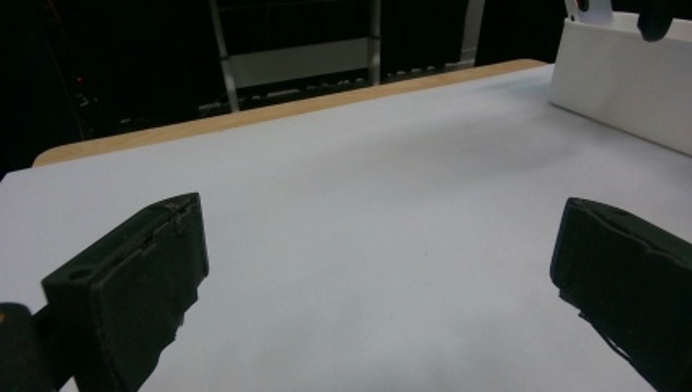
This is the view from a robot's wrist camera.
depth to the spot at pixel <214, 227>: 26.5 cm.
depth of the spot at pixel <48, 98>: 110.4 cm.
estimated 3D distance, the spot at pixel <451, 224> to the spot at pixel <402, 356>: 11.3 cm.
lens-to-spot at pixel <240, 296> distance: 21.3 cm.
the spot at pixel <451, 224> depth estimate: 26.1 cm.
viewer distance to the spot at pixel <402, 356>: 17.9 cm.
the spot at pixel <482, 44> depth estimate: 149.8 cm.
